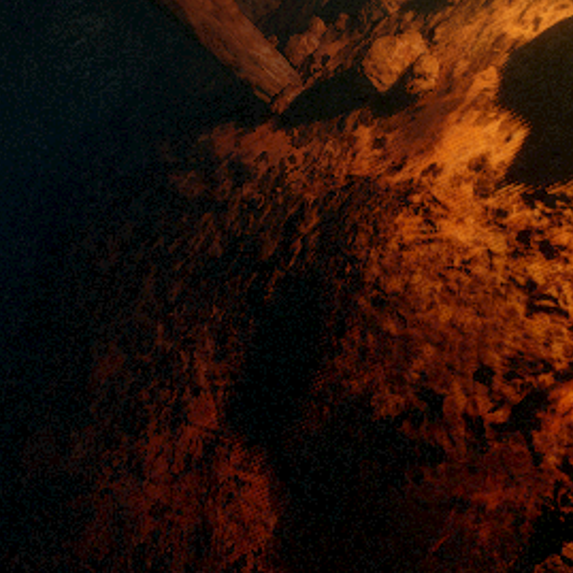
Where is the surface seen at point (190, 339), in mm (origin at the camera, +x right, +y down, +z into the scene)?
(-543, 292, 3857)

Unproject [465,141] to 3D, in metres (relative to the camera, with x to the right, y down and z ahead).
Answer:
(0.78, -0.64, 2.96)

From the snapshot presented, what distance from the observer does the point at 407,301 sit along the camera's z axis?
2696 millimetres

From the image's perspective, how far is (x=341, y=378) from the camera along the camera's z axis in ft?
9.07

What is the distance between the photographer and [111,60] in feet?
20.1

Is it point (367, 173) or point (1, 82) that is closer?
point (367, 173)

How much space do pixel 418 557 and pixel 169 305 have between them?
2.41m

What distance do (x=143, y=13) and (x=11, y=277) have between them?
2554 mm

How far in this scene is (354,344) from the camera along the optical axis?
2.78 meters

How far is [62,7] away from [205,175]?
2.34m

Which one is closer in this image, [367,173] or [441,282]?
[441,282]

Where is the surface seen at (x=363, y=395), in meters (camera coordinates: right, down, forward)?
(0.29, 0.41, 2.65)

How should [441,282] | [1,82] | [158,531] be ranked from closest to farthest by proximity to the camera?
[441,282] < [158,531] < [1,82]

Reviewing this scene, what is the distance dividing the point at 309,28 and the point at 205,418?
2.75 meters

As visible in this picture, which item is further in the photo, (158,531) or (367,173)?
(367,173)

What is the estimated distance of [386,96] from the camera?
3853 mm

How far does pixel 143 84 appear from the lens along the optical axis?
637 centimetres

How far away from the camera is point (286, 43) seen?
4.64 meters

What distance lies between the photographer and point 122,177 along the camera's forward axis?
542 cm

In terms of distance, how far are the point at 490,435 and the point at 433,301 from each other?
0.58m

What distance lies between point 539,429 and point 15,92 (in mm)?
5903

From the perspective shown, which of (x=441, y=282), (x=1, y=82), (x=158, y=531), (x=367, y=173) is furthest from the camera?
(x=1, y=82)

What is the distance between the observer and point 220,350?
3684mm
